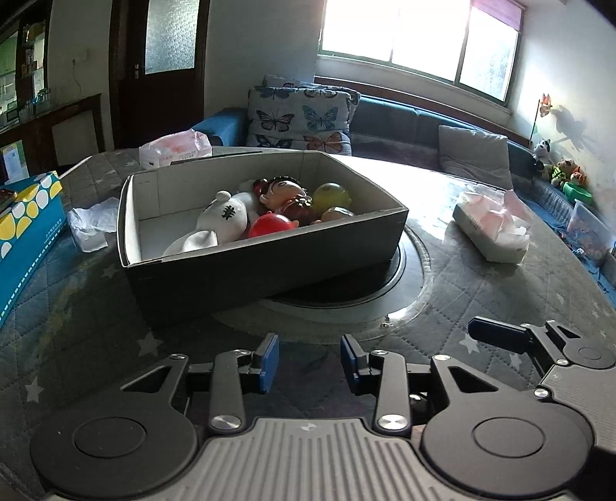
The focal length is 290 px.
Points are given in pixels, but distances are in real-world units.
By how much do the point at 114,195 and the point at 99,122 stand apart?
87.95 inches

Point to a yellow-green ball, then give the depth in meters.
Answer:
(330, 194), 0.346 meters

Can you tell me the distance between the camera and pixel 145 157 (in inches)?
16.92

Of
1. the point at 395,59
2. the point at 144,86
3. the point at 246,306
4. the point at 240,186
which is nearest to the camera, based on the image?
the point at 246,306

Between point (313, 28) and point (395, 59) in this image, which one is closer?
point (313, 28)

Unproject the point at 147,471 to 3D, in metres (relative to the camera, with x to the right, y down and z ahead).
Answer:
(-0.032, 0.040, 0.039)

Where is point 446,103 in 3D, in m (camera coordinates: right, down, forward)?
(1.298, -1.609, 2.163)

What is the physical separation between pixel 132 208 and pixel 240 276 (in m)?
0.16

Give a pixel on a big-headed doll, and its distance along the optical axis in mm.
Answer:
(283, 190), 330 mm

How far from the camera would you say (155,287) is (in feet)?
0.63

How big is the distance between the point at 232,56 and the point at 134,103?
3.257ft

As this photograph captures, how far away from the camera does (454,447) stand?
0.05 m

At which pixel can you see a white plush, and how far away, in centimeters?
(227, 215), 28.2 centimeters

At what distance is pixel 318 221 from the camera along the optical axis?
315mm

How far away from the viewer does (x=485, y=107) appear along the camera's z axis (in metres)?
2.13

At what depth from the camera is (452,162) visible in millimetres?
1724

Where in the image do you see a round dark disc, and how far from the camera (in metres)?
(346, 285), 0.296 metres

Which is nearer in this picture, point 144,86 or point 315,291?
point 315,291

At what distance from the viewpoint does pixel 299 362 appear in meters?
0.22

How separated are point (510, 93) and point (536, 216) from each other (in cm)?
279.8

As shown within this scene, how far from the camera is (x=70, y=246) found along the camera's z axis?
28.5cm

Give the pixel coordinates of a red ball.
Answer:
(269, 226)

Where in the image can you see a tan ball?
(337, 213)
